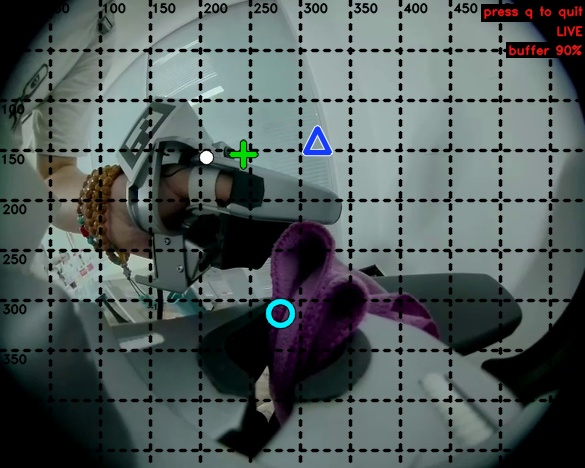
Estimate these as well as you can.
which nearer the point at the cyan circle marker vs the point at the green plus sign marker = the point at the cyan circle marker
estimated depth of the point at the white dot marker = 7.3 cm
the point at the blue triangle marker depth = 73.2 cm
